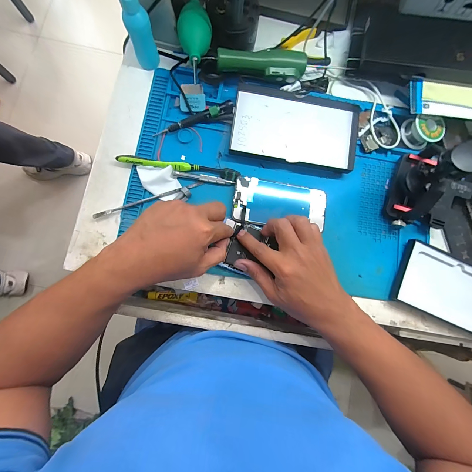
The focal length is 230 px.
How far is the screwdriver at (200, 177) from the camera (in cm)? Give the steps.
Edge pixels: (172, 173), (235, 183)
Physical size parallel to the image plane ≈ 9.7 cm
Size in pixels = √((235 - 172)² + (183 - 173)²) = 64 px
Depth = focal length · physical size / size in pixels = 230 · 9.7 / 64 = 34.9 cm
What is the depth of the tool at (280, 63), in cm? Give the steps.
Edge pixels: (217, 52), (329, 64)
Physical size parallel to the image plane ≈ 17.1 cm
Size in pixels = √((329 - 217)² + (64 - 52)²) = 113 px
Depth = focal length · physical size / size in pixels = 230 · 17.1 / 113 = 34.8 cm
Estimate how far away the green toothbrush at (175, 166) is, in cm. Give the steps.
Edge pixels: (117, 156), (239, 176)
Physical size parallel to the image plane ≈ 18.9 cm
Size in pixels = √((239 - 117)² + (176 - 156)²) = 124 px
Depth = focal length · physical size / size in pixels = 230 · 18.9 / 124 = 35.1 cm
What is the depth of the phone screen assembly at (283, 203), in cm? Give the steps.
Edge pixels: (233, 197), (324, 214)
Physical size parallel to the image plane ≈ 14.4 cm
Size in pixels = √((324 - 233)² + (214 - 197)²) = 93 px
Depth = focal length · physical size / size in pixels = 230 · 14.4 / 93 = 35.6 cm
